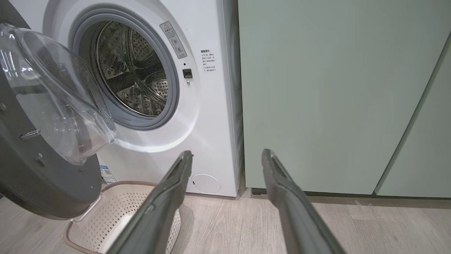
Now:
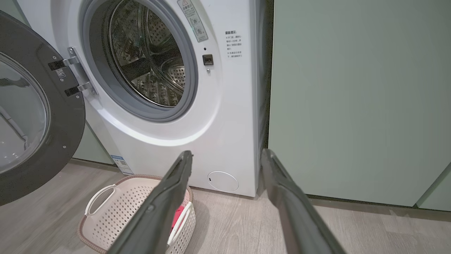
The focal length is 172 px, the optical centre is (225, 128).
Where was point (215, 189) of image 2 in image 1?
[199, 192]
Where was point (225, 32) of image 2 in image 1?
[201, 51]
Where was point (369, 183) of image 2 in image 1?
[331, 176]
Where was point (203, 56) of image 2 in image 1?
[183, 70]
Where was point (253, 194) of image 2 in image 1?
[235, 195]
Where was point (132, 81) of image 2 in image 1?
[117, 93]
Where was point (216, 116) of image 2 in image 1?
[197, 122]
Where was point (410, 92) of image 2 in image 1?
[351, 96]
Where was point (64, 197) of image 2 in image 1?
hidden
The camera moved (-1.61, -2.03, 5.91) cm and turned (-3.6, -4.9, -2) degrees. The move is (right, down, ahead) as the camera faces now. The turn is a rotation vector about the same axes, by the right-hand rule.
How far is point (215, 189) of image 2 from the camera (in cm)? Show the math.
Same point in image 1: (199, 192)
Lens distortion: small
Without the rotation = (199, 192) rotated by (3.6, 4.9, 2) degrees = (212, 179)
Disparity in y = 179 - 189 = -10 px
Pixels from centre = 179 - 128 = 51 px
Depth = (focal length × move down - pixels from centre × move ahead) / disparity = (172 × (-2.03) - 51 × 5.91) / (-10) = (-349.16 - 301.41) / (-10) = -650.57 / (-10) = 65.1 cm
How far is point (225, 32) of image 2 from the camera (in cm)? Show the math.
Same point in image 1: (201, 51)
Lens distortion: small
Without the rotation = (201, 51) rotated by (3.6, 4.9, 2) degrees = (218, 38)
Disparity in x = 218 - 225 = -7 px, too small to triangulate
Estimated depth ≈ 32.1 cm
